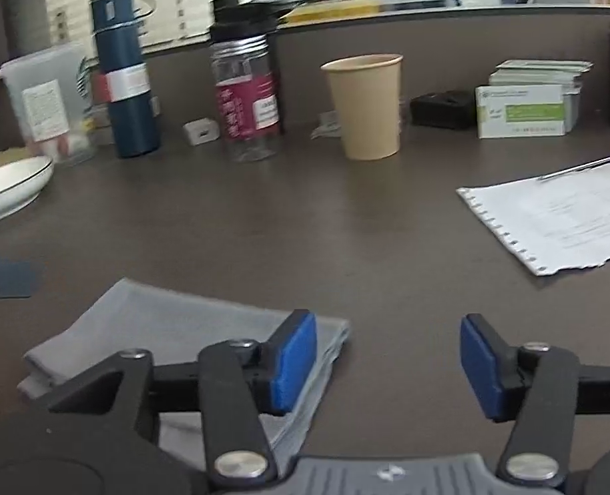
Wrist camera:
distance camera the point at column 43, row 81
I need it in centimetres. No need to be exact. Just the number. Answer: 61
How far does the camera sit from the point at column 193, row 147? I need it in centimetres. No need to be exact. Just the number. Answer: 64
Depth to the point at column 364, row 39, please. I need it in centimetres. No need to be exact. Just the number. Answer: 58
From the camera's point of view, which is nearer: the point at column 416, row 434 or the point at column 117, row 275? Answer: point at column 416, row 434
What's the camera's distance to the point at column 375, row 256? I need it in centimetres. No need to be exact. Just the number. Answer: 30
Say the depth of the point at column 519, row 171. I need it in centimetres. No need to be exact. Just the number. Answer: 38
